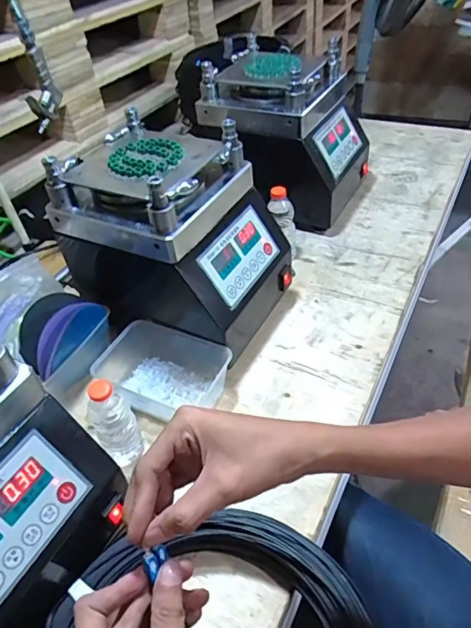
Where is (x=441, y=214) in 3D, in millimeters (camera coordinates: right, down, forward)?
(425, -205, 979)

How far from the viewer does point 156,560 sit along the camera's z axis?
325mm

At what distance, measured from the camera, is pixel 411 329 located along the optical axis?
6.002ft

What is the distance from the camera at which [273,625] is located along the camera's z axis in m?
0.48

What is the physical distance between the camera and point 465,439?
0.36m

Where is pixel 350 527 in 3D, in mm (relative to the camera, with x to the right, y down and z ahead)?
(143, 267, 595)

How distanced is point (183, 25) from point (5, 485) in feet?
4.46

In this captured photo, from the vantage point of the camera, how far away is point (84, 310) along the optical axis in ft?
2.28

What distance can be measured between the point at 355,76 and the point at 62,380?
1.99m

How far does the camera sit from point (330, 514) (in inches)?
22.11

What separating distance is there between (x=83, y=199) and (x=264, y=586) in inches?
21.76

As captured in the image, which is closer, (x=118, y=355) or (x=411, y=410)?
(x=118, y=355)

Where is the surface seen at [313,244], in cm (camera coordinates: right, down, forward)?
(15.6, -13.9, 94.7)

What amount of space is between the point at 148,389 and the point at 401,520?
38.8cm

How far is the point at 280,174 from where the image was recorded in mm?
914

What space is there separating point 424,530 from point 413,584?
79 millimetres

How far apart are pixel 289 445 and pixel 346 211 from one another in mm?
774

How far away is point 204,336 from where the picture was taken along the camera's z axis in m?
0.67

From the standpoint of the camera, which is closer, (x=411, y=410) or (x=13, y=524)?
(x=13, y=524)

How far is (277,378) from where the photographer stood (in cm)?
71.0

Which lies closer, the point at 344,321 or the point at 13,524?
the point at 13,524

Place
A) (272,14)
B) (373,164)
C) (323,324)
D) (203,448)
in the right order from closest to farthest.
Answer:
(203,448)
(323,324)
(373,164)
(272,14)

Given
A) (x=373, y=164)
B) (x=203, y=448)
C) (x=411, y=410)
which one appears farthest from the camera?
(x=411, y=410)
